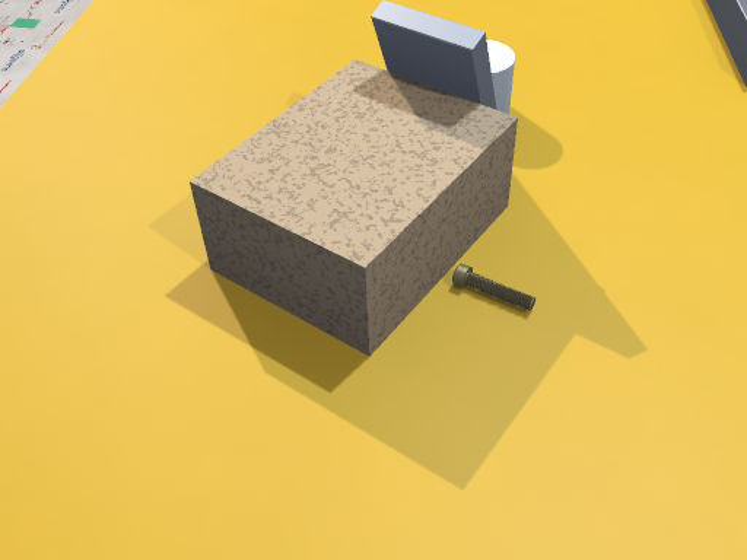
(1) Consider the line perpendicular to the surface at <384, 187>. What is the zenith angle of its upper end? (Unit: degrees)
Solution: 0°.
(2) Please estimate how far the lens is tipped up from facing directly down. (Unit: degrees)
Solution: 45°.
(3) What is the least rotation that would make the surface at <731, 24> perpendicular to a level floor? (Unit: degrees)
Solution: 0°.
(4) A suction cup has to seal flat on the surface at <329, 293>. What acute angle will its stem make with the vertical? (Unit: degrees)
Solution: 90°.
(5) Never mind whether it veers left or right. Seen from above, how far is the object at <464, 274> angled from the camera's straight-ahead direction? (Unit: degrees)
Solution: 56°.
